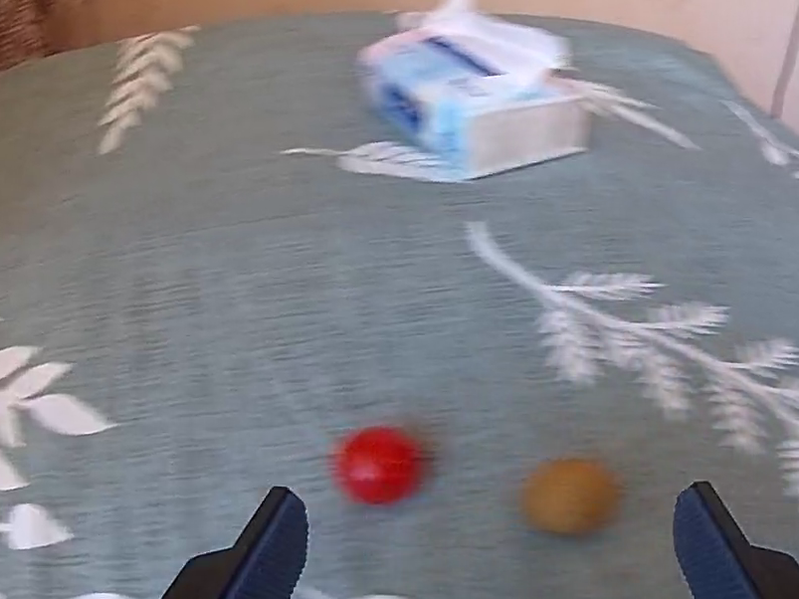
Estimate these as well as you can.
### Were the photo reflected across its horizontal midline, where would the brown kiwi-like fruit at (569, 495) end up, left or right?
Right.

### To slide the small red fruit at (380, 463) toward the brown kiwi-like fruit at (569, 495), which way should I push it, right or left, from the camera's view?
Right.

